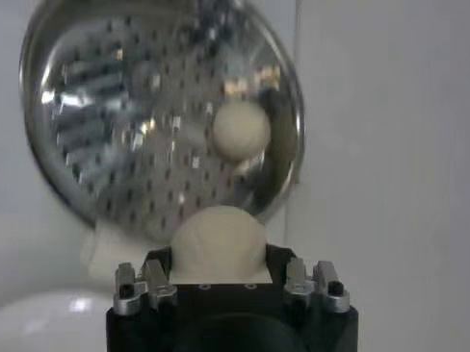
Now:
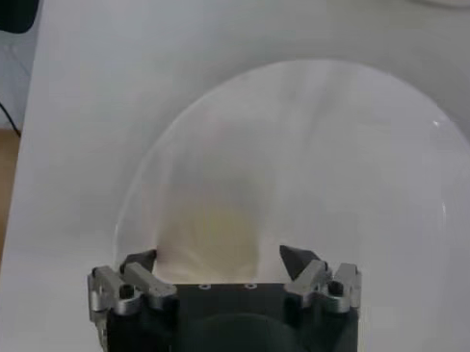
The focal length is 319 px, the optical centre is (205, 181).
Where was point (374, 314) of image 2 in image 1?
out of view
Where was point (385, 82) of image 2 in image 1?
[94, 296]
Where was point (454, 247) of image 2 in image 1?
out of view
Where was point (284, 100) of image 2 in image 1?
[30, 315]
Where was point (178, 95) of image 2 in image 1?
out of view
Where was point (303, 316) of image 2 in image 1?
on the gripper
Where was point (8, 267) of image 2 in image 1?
out of view
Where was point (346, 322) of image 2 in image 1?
on the gripper
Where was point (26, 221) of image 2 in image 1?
out of view
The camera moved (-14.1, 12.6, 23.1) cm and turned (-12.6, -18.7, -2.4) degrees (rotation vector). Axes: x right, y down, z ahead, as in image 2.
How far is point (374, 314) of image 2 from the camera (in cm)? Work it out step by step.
In image 1: out of view, so can't triangulate
Depth by eye: about 27.0 cm
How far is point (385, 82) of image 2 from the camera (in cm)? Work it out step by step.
In image 1: (94, 296)
Lens distortion: small
Corrected for the turn = (94, 296) rotated by (12.6, 18.7, 2.4) degrees = (202, 215)
Disparity in x = 202 - 385 = -183 px
Pixels from centre = 202 - 205 = -3 px
Depth = (focal length * move right - pixels from centre * move ahead) / disparity = (319 * (-14.1) - (-3) * 23.1) / (-183) = (-4497.9 - (-69.3)) / (-183) = -4428.6 / (-183) = 24.2 cm
